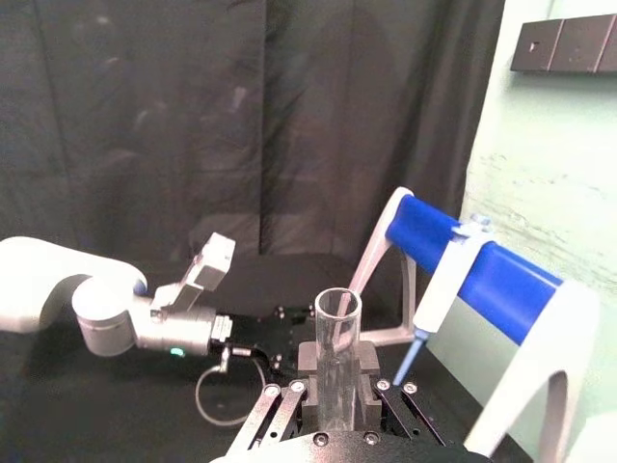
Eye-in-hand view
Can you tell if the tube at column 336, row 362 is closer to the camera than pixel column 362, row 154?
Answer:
Yep
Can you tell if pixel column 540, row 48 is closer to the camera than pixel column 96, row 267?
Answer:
Nope
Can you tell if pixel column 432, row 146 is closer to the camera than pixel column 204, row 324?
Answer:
Nope
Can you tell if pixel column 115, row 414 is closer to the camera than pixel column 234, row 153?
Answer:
Yep
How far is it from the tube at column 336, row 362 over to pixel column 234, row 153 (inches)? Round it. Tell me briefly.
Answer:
Around 27 in, point to point.
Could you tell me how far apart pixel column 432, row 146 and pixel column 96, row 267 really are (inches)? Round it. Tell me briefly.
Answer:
About 29 in, straight-line.
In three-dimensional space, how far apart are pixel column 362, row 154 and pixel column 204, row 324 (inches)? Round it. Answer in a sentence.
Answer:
The distance is about 23 in.
